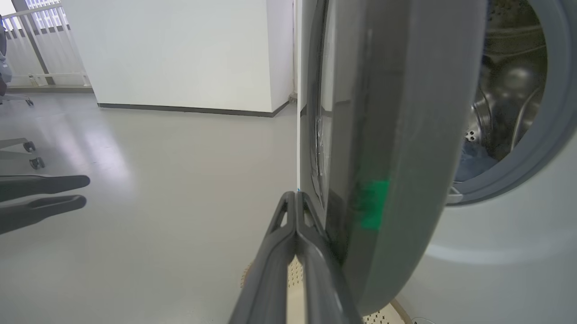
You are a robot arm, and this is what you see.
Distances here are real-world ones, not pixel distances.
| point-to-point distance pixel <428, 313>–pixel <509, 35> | 524 mm. |
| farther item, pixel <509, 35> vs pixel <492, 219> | Pixel <509, 35>. |
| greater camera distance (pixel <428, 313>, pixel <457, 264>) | Pixel <428, 313>. |
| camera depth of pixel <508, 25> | 395 mm. |
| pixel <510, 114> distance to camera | 429 mm. |
